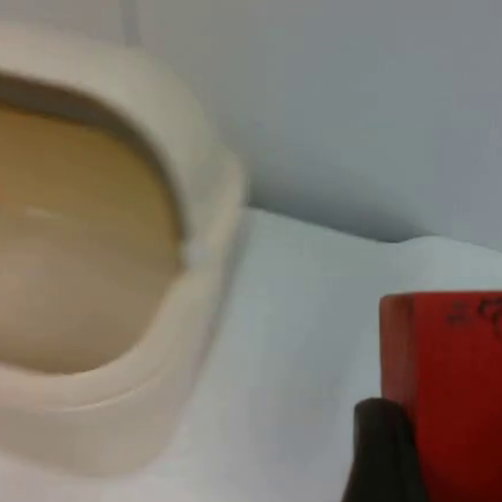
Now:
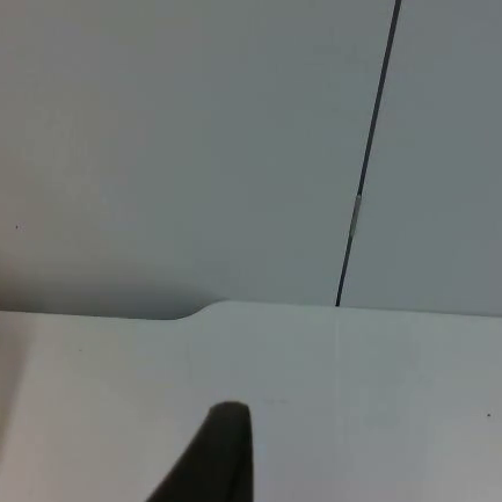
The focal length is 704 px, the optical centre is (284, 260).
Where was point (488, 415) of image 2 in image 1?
out of view
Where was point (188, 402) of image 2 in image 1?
hidden
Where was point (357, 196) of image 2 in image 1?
out of view
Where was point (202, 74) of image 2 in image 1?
out of view
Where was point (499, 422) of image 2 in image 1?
out of view
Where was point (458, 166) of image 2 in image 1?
out of view
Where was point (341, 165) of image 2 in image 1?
out of view
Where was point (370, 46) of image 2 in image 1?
out of view
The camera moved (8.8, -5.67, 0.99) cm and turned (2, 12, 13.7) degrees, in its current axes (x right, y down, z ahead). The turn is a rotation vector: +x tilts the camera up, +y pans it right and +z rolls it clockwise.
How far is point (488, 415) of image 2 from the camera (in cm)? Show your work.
Match in image 1: out of view, so can't triangulate
Depth by eye ≈ 60.7 cm
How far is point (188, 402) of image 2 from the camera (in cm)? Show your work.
Match in image 1: hidden, so can't triangulate
Depth by eye ≈ 59.4 cm
